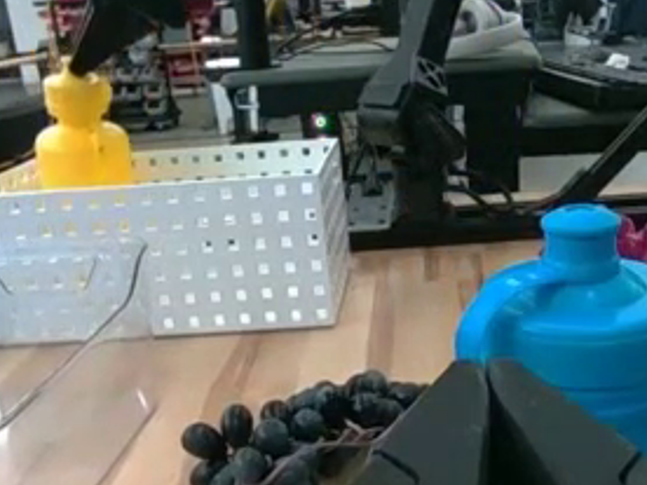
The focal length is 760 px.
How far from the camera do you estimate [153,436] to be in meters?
0.47

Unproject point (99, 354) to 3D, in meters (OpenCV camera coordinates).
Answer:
(-0.167, 0.085, 0.598)

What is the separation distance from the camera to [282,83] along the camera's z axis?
1.13m

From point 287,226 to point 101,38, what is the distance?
202mm

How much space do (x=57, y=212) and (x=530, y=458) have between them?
1.846 ft

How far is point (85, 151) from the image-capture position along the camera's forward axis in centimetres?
64.5

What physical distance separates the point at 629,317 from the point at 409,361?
349mm

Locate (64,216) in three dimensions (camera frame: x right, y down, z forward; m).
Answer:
(-0.191, -0.019, 0.593)

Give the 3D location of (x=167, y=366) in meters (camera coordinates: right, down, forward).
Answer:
(-0.111, 0.090, 0.567)

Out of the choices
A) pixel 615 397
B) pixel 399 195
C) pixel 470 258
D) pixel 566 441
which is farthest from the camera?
pixel 399 195

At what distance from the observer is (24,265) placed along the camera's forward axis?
610mm

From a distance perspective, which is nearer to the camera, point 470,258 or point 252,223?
point 252,223

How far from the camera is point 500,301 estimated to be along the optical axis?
0.19 m

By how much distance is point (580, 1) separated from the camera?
13.535 feet

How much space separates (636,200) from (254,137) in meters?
0.64

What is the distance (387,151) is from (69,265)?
0.32 metres

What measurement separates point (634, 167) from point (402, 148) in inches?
14.86

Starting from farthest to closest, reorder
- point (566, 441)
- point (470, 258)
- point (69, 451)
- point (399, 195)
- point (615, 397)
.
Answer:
point (399, 195) > point (470, 258) > point (69, 451) > point (615, 397) > point (566, 441)

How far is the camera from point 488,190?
1.07 meters

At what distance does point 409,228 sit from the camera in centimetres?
76.4

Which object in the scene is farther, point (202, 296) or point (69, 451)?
point (202, 296)

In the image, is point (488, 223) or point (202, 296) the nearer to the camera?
point (202, 296)

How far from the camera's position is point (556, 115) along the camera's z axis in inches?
41.87
